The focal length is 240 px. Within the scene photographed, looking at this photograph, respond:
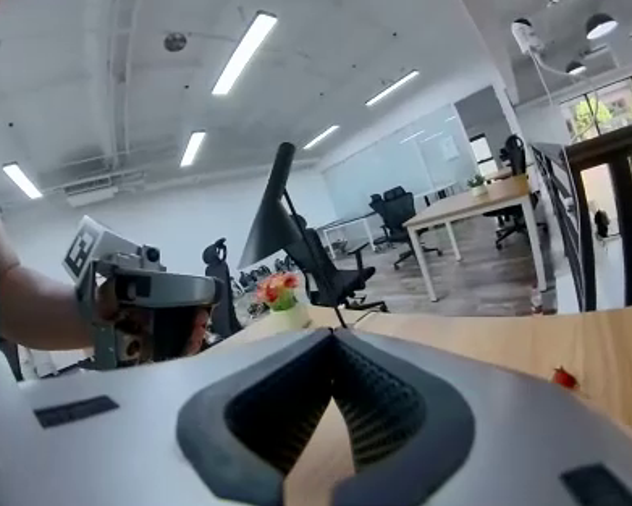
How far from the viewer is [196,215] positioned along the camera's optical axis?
5.326 metres

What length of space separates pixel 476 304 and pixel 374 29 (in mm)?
4324

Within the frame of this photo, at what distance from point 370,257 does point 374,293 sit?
1.746 meters

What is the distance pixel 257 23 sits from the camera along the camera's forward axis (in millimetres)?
1513

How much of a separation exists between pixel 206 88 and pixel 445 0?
4.215 m

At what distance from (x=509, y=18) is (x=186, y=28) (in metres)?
5.514

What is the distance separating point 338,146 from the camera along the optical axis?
6.253 m

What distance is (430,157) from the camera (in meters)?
4.767

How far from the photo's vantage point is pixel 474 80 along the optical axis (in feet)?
11.522

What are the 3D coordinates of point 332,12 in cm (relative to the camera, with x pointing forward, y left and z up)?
(240.2, -16.2, 330.2)

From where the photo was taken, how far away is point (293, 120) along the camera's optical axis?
582.0 cm

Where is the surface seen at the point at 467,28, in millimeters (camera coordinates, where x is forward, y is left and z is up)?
(2948, -2894, 4225)

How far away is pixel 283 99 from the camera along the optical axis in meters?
4.590

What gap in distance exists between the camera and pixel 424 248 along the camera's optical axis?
340.5 cm

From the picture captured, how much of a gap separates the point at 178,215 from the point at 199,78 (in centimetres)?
304.2

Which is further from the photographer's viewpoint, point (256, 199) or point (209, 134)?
point (256, 199)

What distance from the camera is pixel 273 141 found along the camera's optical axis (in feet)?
20.962

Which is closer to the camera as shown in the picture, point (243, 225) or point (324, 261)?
point (324, 261)

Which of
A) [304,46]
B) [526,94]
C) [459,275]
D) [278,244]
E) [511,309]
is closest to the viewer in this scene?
[278,244]

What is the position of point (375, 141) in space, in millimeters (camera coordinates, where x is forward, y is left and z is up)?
(5467, -1462, 2726)

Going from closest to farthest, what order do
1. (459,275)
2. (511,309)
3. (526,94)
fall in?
(511,309), (459,275), (526,94)

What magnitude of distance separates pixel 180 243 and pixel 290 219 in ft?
17.697

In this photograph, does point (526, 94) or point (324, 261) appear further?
point (526, 94)
